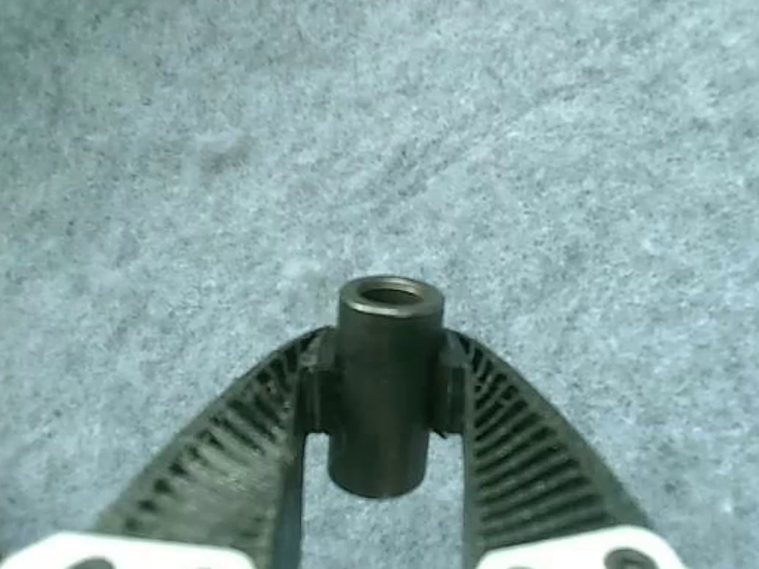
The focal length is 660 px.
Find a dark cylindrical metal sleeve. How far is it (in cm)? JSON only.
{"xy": [387, 339], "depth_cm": 10.9}
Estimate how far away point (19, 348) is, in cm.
19.6
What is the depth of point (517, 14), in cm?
18.2
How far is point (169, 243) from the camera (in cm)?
19.1
